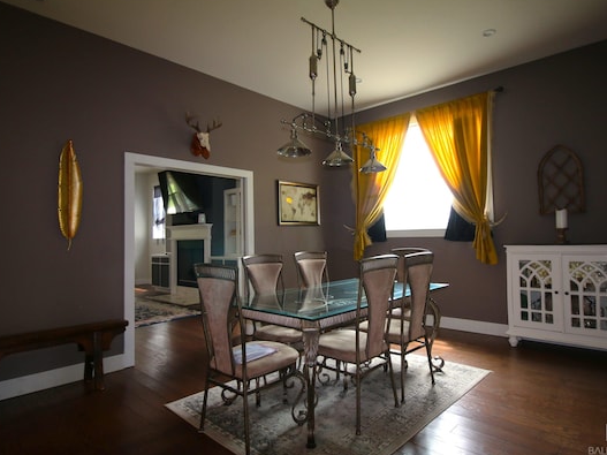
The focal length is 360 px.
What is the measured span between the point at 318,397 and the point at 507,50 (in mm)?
3623

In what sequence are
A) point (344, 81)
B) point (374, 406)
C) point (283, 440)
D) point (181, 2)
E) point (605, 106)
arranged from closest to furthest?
1. point (283, 440)
2. point (374, 406)
3. point (181, 2)
4. point (605, 106)
5. point (344, 81)

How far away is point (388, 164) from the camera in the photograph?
4.74 metres

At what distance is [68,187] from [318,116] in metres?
3.46

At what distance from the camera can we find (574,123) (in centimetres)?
344

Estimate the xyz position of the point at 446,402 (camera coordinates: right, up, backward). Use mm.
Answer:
(948, -1161, -2358)

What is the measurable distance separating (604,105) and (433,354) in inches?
111

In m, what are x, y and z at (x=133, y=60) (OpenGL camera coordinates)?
(-1.59, 1.56, -3.44)

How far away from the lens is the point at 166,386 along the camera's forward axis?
2.80 meters

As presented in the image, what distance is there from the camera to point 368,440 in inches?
76.5

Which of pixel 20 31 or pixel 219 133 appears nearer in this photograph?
pixel 20 31

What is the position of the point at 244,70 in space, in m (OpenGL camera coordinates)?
(-0.63, 1.69, -3.91)

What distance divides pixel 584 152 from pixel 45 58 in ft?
15.8

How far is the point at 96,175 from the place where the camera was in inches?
125

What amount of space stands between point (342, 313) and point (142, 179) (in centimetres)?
855

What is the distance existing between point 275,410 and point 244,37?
305 cm

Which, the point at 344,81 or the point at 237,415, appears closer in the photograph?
the point at 237,415

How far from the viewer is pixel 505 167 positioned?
12.7 feet

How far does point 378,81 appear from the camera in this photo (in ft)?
13.8

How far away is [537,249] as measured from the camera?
3326 millimetres

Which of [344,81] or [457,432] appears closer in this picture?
[457,432]

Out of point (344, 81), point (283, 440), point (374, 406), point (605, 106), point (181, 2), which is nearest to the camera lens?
point (283, 440)

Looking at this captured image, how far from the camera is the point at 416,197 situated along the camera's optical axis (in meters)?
4.66
